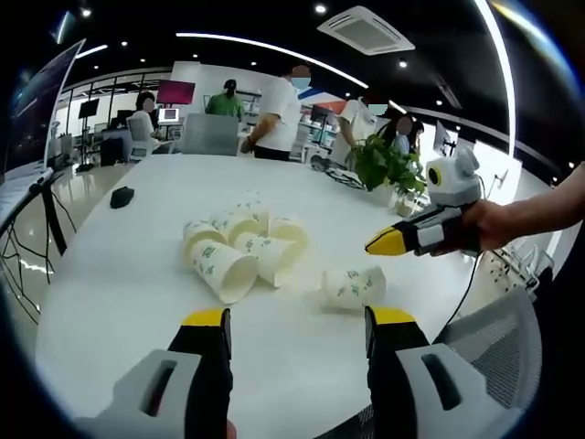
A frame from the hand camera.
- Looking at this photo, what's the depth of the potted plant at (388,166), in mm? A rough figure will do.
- Around 773 mm
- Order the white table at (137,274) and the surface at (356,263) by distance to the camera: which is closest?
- The white table at (137,274)
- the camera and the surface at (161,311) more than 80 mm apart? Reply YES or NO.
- YES
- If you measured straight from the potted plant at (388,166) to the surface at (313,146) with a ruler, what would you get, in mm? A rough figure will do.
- Around 2390 mm
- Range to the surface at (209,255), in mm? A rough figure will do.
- Around 232 mm
